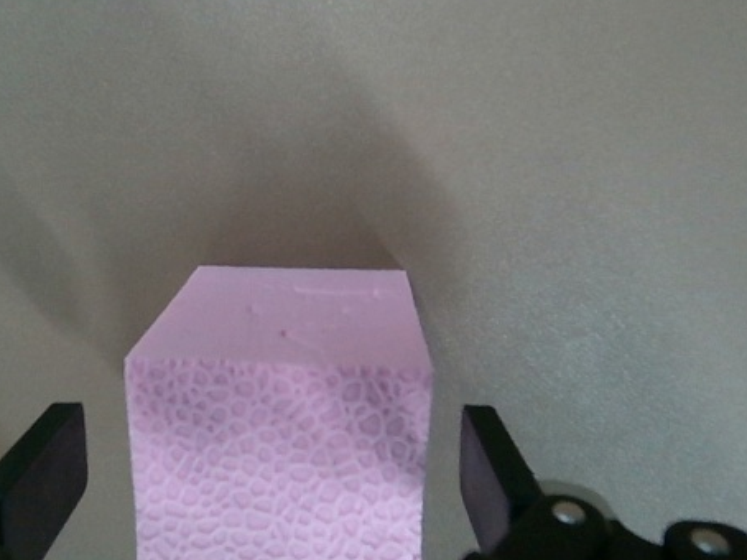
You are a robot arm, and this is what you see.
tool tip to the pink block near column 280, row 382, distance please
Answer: 5 centimeters
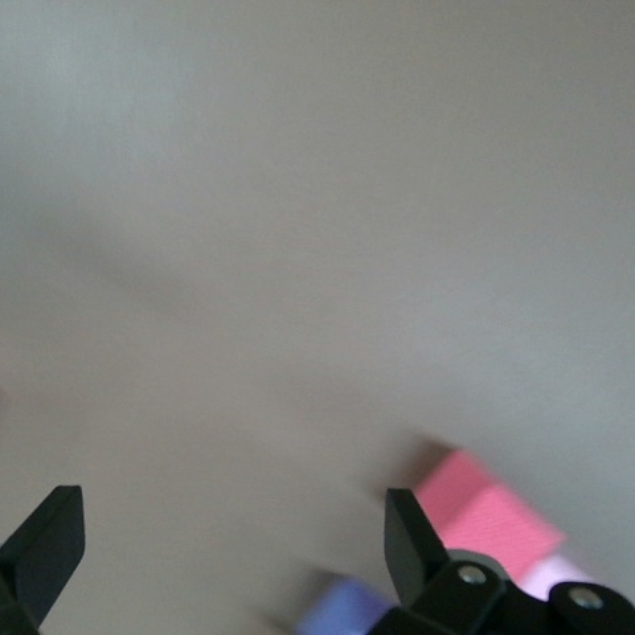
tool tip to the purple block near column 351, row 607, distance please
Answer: 26 centimeters
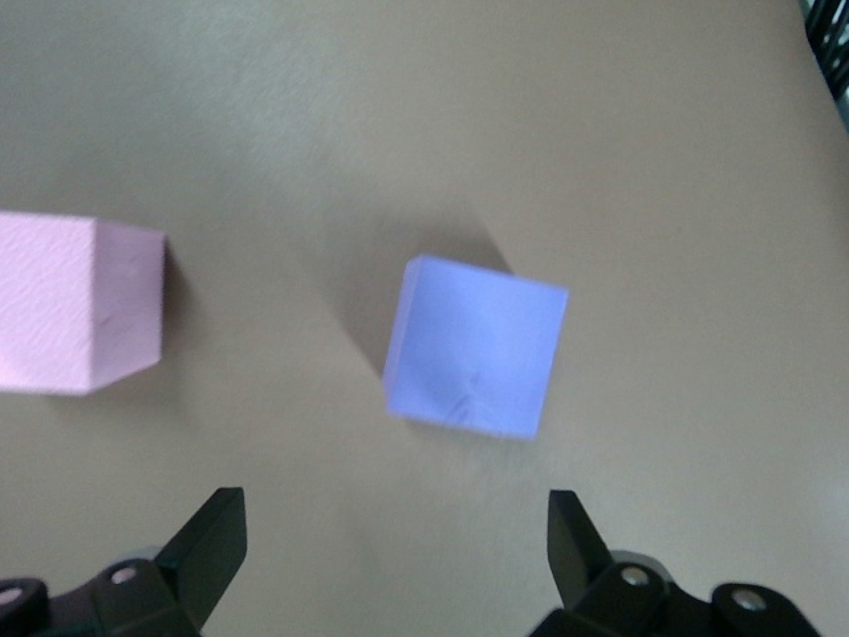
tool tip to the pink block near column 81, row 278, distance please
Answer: 14 centimeters
